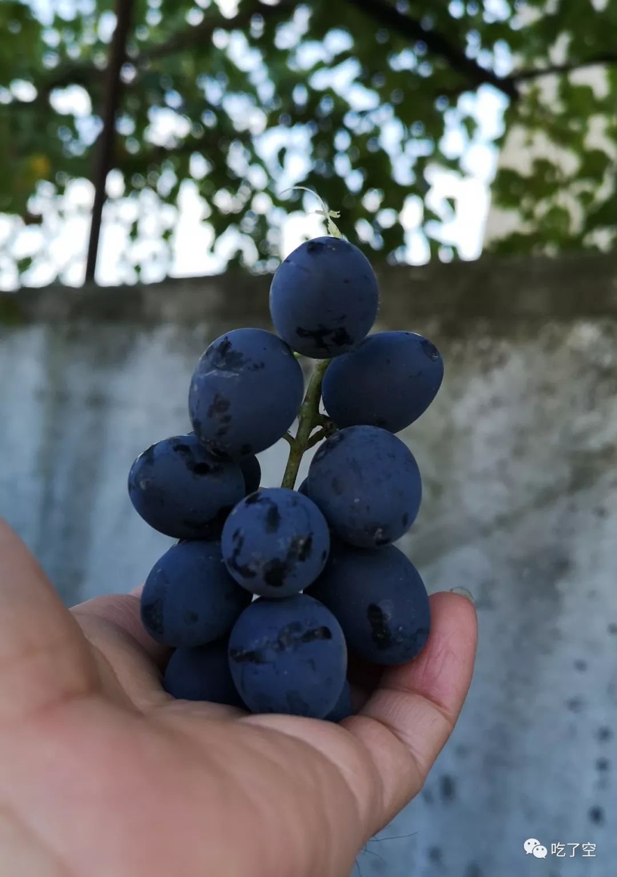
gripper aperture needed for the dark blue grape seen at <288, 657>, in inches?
0.9 in

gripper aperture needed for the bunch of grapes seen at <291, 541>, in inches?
2.2 in

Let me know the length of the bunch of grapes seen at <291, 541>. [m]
0.097 m

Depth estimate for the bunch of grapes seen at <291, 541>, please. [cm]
19.4 cm

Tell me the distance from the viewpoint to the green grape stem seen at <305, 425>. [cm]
21.6 cm

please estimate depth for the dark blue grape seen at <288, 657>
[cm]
19.6 cm

